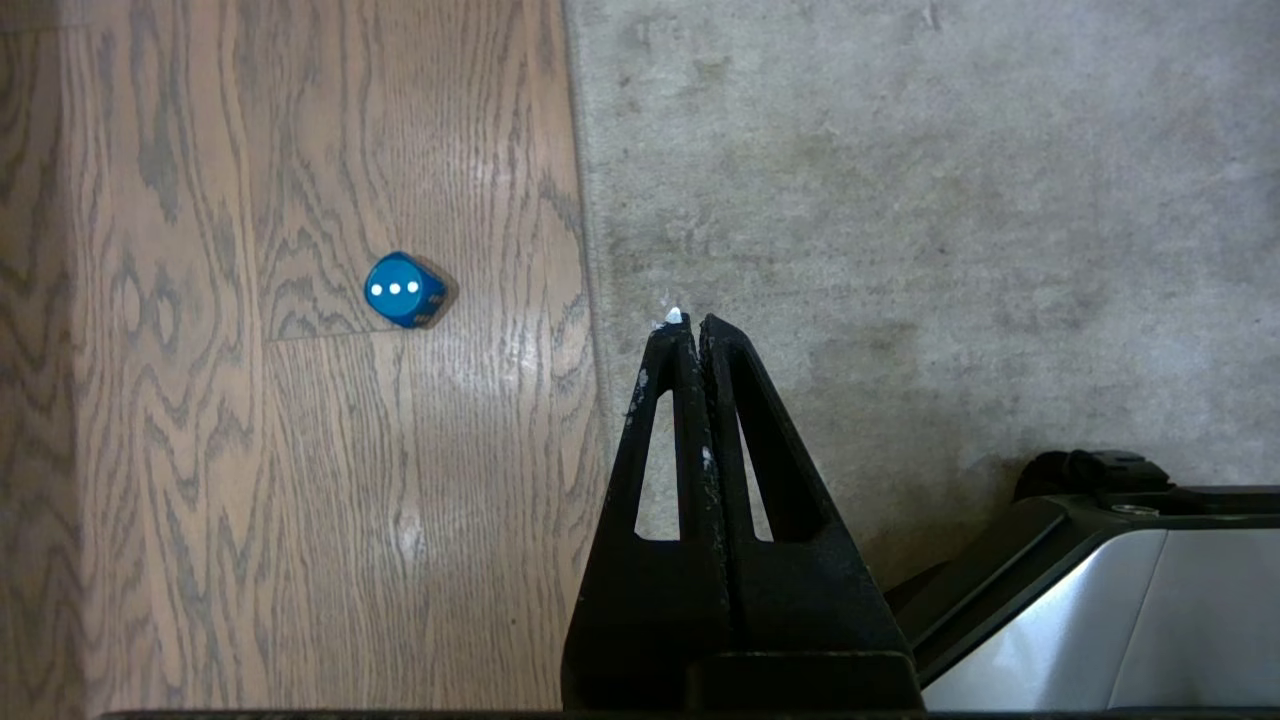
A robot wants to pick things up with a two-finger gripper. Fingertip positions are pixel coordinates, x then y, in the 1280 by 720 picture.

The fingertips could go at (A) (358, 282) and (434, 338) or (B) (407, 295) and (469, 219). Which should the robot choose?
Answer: A

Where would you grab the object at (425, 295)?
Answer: [[378, 329], [438, 252]]

